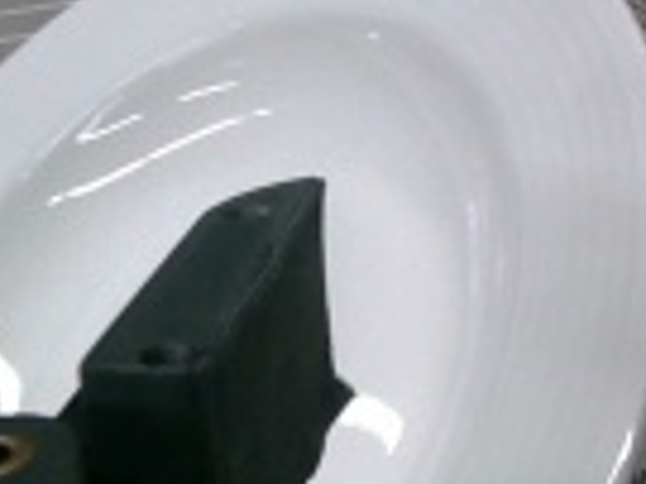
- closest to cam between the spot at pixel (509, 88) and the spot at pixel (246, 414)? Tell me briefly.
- The spot at pixel (246, 414).
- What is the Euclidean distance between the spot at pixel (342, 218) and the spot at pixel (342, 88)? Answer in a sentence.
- The distance is about 2.7 cm.
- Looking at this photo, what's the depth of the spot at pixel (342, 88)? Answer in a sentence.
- The spot at pixel (342, 88) sits about 21.8 cm away.
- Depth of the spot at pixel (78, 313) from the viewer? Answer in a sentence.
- Its depth is about 24.8 cm.
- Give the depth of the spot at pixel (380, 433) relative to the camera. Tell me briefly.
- Close to 18.8 cm.
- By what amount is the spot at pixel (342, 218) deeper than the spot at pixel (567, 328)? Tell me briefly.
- Around 7.7 cm deeper.
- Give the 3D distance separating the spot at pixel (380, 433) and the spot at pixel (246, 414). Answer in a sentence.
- That's roughly 11.2 cm.
